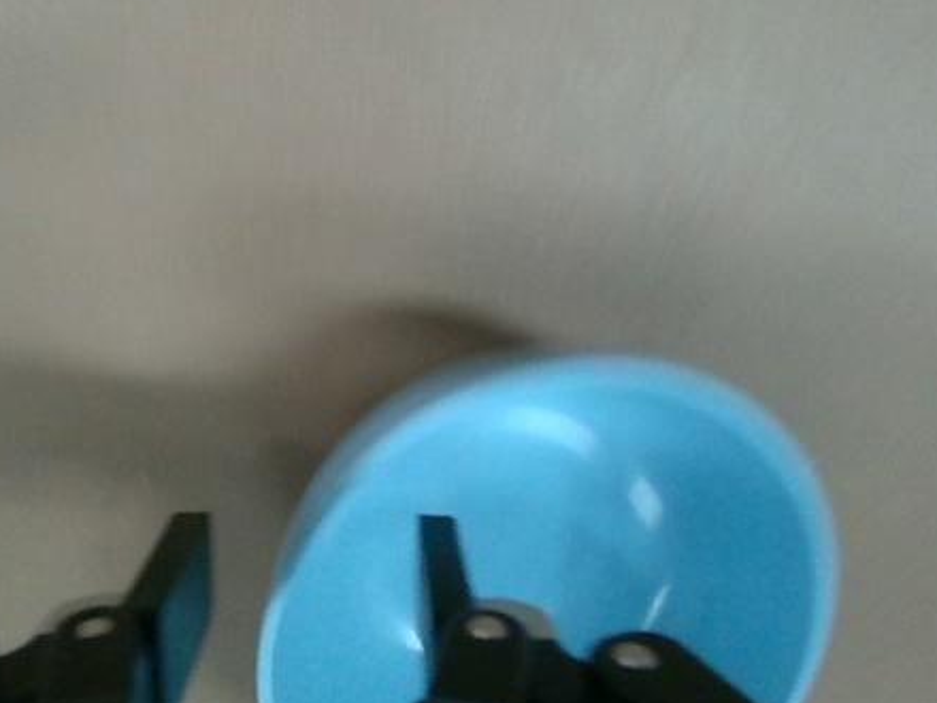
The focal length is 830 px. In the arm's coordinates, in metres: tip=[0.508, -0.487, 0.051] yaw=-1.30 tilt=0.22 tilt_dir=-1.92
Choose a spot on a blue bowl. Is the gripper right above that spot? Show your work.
Blue bowl: pixel (622, 495)
Spot straight below the gripper: (287, 481)
Gap right in the image ≈ 0.082 m
Gap up in the image ≈ -0.002 m
Image right, in the arm's axes = (cos(yaw), sin(yaw)) = (cos(-1.30), sin(-1.30)) = (0.267, -0.964)
Image up, in the arm's axes = (-sin(yaw), cos(yaw)) = (0.964, 0.267)
Move = gap right · image right + gap up · image up = 0.082 · (0.267, -0.964) + (-0.002) · (0.964, 0.267) = (0.020, -0.080) m
Goal = tip + move = (0.508, -0.487) + (0.020, -0.080) = (0.528, -0.567) m
Distance to move = √(0.020² + (-0.080)²) = 0.082 m
Lined up (within 0.02 m)? 0.082 ≥ 0.02, so no
